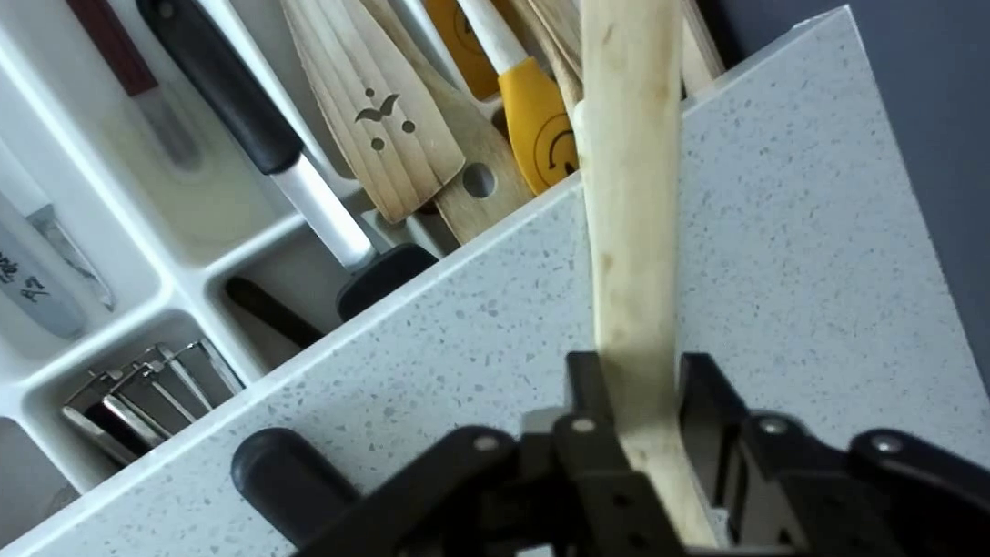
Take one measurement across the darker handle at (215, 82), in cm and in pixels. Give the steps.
Physical size ≈ 2.8 cm
Edges: (201, 94), (242, 61)
Apparent size = √((242 − 201)² + (94 − 61)²) = 53 px
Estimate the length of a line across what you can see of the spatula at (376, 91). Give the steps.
Physical size ≈ 5.4 cm
Edges: (327, 119), (413, 71)
Apparent size = √((413 − 327)² + (119 − 71)²) = 98 px
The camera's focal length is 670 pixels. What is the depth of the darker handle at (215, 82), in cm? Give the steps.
Depth = focal length × physical size / apparent size = 670 × 2.8 / 53 = 35.4 cm
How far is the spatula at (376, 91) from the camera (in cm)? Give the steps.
Depth = focal length × physical size / apparent size = 670 × 5.4 / 98 = 36.9 cm
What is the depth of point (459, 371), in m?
0.283
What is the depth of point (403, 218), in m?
0.381
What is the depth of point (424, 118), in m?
0.367
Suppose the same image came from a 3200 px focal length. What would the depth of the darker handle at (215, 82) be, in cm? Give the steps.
Depth = focal length × physical size / apparent size = 3200 × 2.8 / 53 = 169.1 cm
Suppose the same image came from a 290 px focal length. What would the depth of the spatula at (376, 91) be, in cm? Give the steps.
Depth = focal length × physical size / apparent size = 290 × 5.4 / 98 = 16.0 cm
